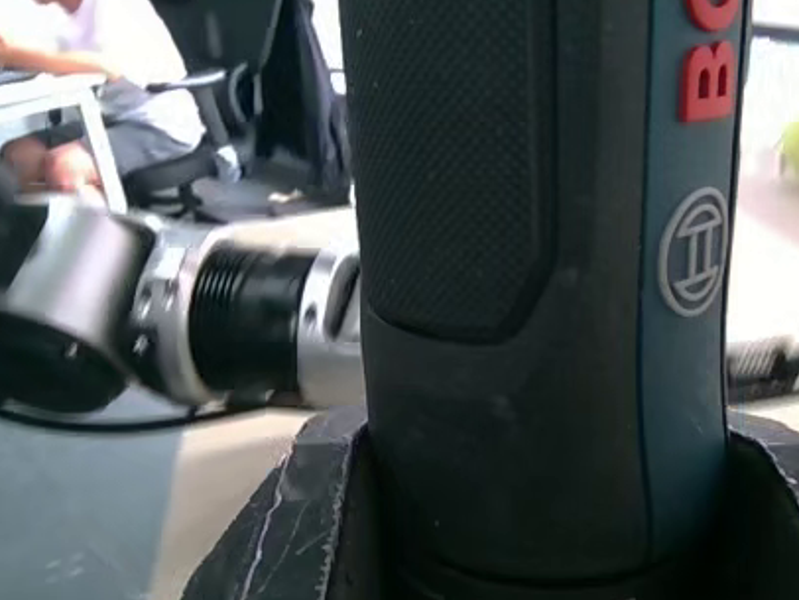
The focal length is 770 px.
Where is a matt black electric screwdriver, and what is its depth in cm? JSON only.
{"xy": [546, 26], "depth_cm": 5.8}
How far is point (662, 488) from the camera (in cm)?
7.3
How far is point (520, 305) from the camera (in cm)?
6.5
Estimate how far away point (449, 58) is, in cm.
6.1
